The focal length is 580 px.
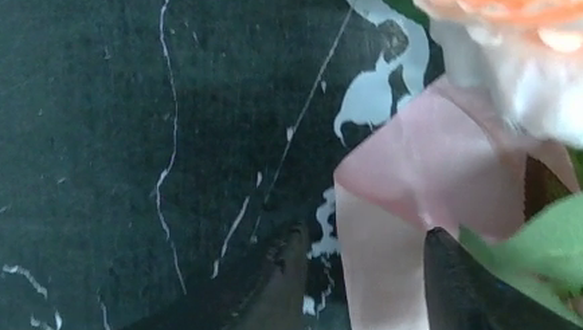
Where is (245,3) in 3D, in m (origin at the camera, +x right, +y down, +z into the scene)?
(-0.011, -0.039, 0.144)

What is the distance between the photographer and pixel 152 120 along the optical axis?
0.154m

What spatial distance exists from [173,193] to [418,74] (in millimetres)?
71

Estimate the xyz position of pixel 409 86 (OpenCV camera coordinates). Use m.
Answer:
(0.030, -0.020, 0.146)

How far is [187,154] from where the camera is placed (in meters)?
0.155

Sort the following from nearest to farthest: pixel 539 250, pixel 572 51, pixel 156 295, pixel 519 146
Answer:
1. pixel 572 51
2. pixel 539 250
3. pixel 519 146
4. pixel 156 295

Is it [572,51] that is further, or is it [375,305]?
[375,305]

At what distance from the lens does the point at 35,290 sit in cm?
16.9

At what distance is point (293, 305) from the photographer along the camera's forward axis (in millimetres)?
132

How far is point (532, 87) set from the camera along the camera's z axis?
0.295 ft

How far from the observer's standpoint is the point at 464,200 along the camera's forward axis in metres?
0.152

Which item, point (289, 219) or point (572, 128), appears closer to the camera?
point (572, 128)

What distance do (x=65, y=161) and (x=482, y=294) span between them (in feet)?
0.373

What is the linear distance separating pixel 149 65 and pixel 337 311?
8.3cm

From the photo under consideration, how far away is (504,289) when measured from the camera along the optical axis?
9.5 centimetres

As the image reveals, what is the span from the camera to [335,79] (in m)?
0.147

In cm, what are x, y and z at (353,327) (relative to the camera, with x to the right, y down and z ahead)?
(1.8, 4.6, 16.4)

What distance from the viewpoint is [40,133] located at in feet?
0.516

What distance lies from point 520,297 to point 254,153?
8.2cm

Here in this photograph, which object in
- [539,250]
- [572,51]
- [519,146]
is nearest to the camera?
[572,51]

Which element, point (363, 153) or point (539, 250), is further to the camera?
point (363, 153)

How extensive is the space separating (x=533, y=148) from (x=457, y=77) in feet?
0.129
